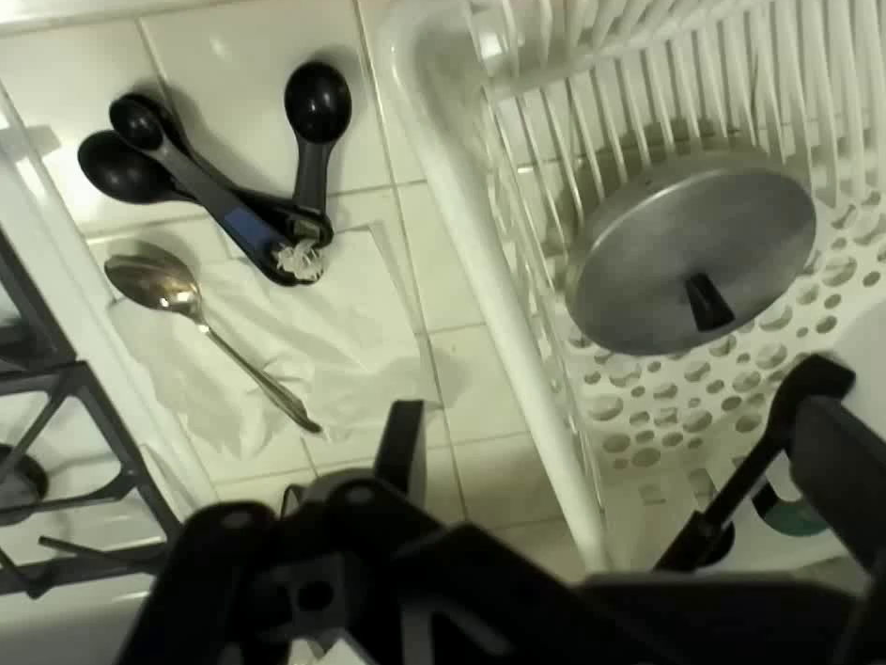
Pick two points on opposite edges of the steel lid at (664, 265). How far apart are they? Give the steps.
Actual size ≈ 15.0 cm
Edges: (574, 322), (800, 182)
Apparent size = √((800 - 574)² + (322 - 182)²) = 266 px
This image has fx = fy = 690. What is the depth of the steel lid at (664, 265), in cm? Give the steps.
Distance = focal length × actual size / apparent size = 690 × 15.0 / 266 = 38.9 cm
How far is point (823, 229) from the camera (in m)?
0.460
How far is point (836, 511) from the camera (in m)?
0.141
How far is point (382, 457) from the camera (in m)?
0.132
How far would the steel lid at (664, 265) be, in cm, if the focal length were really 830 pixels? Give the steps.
Distance = focal length × actual size / apparent size = 830 × 15.0 / 266 = 46.8 cm
